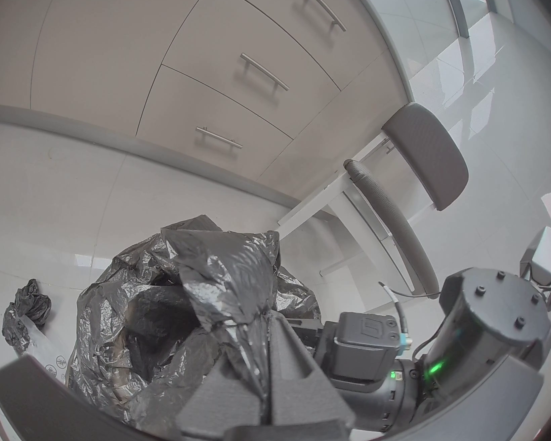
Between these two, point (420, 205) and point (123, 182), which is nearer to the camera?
point (123, 182)

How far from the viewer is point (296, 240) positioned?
85.1 centimetres

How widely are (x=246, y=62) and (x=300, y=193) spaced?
0.60 metres

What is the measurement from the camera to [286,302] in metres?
0.19

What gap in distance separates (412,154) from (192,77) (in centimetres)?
71.7

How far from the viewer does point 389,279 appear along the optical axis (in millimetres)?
339

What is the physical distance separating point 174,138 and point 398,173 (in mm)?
1147

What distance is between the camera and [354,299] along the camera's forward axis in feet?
3.08

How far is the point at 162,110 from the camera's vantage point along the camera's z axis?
0.35m

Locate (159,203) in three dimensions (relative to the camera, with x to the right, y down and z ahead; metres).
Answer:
(-0.349, -0.052, 0.456)

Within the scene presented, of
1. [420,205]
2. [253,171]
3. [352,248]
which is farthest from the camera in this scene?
[352,248]

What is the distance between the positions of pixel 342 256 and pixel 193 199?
3.211 feet

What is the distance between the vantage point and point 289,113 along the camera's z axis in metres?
0.48

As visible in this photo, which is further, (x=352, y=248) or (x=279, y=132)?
(x=352, y=248)

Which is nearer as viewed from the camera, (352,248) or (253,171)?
(253,171)

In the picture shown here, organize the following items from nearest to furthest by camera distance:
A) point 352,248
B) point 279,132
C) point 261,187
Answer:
1. point 279,132
2. point 261,187
3. point 352,248

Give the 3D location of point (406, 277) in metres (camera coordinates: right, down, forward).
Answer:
(0.293, 0.126, 0.326)

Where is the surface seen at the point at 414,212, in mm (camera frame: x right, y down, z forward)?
(835, -48, 889)

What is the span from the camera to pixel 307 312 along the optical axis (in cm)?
20.1

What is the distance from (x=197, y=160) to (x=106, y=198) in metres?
0.32

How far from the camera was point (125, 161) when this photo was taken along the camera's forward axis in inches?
16.94

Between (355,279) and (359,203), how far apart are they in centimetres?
92.3

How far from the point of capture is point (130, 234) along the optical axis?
350mm
